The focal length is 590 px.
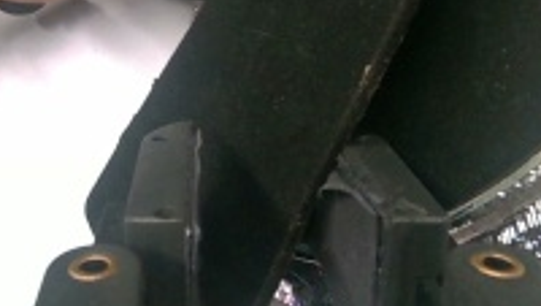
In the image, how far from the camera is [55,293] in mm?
60

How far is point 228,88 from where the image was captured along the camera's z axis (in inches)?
3.86

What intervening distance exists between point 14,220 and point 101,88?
0.057m

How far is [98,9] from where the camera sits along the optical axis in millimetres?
245

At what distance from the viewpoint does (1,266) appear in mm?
177

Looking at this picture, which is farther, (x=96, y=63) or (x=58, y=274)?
(x=96, y=63)

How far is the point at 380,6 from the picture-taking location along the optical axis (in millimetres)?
82

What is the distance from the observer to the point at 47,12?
262mm

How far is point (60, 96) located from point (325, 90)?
161 millimetres

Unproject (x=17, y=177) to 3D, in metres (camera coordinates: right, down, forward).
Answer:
(-0.090, 0.009, 0.200)

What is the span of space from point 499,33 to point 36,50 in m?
0.212

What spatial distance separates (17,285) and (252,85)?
0.117 meters

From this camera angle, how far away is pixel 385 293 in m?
0.070

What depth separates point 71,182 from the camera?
0.615 feet

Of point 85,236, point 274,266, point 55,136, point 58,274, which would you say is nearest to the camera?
point 58,274

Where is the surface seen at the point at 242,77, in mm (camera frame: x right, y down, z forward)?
(-5, -12, 97)

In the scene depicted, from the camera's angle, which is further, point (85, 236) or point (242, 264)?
point (85, 236)

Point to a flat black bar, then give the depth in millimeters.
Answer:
[339,41], 85 millimeters
